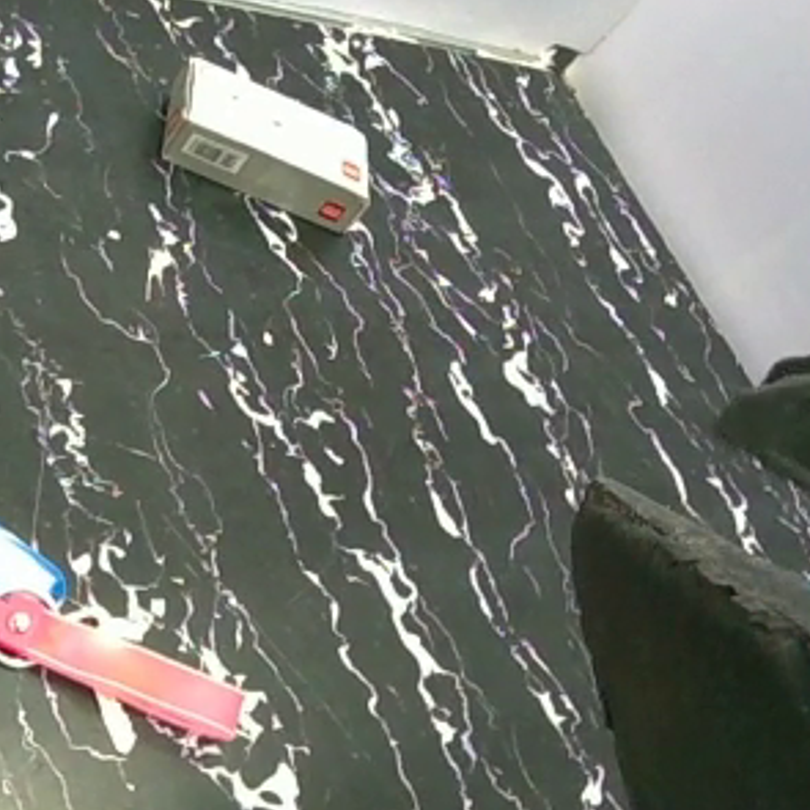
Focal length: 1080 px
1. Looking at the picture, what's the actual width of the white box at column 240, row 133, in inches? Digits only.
2.3
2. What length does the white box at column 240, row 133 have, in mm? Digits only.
115
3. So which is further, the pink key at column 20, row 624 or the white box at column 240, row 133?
white box
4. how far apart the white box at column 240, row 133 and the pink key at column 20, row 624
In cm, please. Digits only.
28.9
